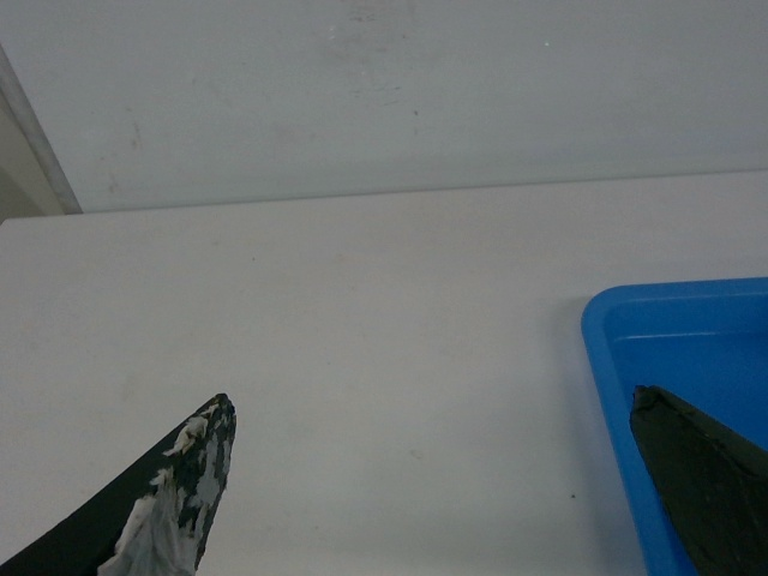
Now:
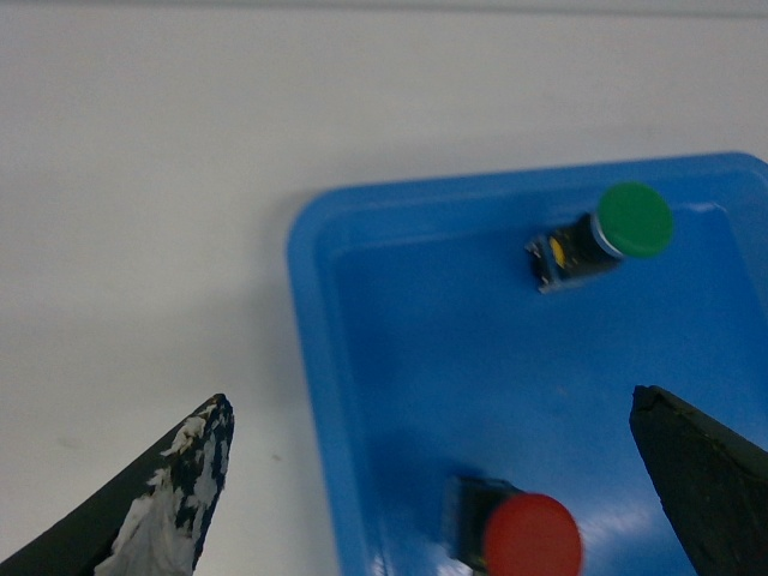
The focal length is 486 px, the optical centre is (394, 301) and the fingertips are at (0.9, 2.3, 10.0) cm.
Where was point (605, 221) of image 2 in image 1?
out of view
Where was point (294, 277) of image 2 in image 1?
[590, 351]
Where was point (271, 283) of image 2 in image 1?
[566, 364]
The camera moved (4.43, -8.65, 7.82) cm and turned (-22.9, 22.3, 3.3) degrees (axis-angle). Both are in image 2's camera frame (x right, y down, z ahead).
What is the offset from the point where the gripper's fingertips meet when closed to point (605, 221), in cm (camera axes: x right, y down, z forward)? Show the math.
In image 1: out of view, so can't triangulate
Depth ~ 21.9 cm
Right of the camera = (x - centre x) * depth / focal length = (605 - 394) * 21.9 / 486 = 9.5 cm
Down from the camera = (y - centre y) * depth / focal length = (221 - 301) * 21.9 / 486 = -3.6 cm
From the fingertips = (right, down, depth) - fingertips = (9.5, -3.6, 21.9) - (0.9, 2.3, 10.0) = (8.6, -5.9, 11.9) cm
Between the fingers? no
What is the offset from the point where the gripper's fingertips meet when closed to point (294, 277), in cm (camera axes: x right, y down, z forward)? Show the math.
In image 1: (590, 351)
Lens distortion: small
With the camera's turn undone = (590, 351) rotated by (22.9, -22.3, -3.3) degrees = (389, 148)
Parallax in y = 148 - 277 = -129 px
Pixels from centre = 148 - 301 = -153 px
Depth = (focal length * move down - pixels from centre * move ahead) / parallax = (486 * (-8.65) - (-153) * 7.82) / (-129) = (-4203.9 - (-1196.46)) / (-129) = -3007.44 / (-129) = 23.3 cm
Right of the camera = (x - centre x) * depth / focal length = (294 - 394) * 23.3 / 486 = -4.8 cm
Down from the camera = (y - centre y) * depth / focal length = (277 - 301) * 23.3 / 486 = -1.2 cm
From the fingertips = (right, down, depth) - fingertips = (-4.8, -1.2, 23.3) - (0.9, 2.3, 10.0) = (-5.7, -3.5, 13.3) cm
Between the fingers? no
